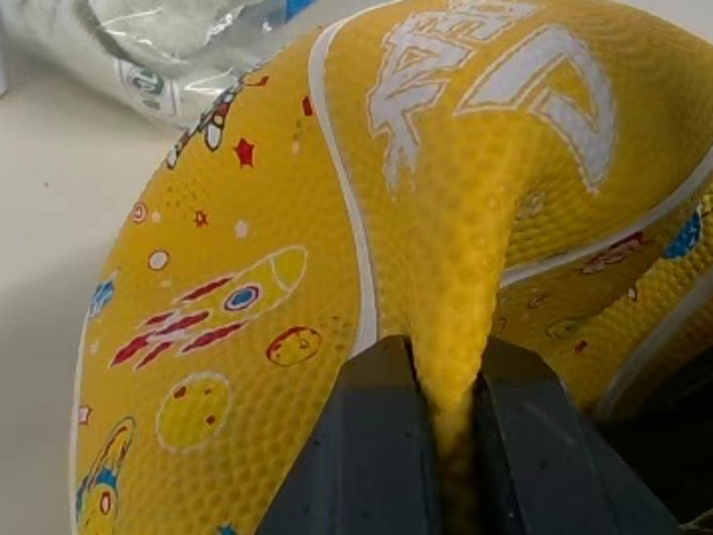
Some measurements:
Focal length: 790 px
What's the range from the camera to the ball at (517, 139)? Approximately 8.7 centimeters
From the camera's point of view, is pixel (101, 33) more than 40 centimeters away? No
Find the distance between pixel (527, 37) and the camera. Approximately 10.6 centimeters
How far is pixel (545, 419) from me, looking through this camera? Approximately 7.3 centimeters
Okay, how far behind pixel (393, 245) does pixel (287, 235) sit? Approximately 3.0 centimeters
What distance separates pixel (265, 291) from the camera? Approximately 12.7 centimeters
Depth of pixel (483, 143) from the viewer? Approximately 8.5 centimeters
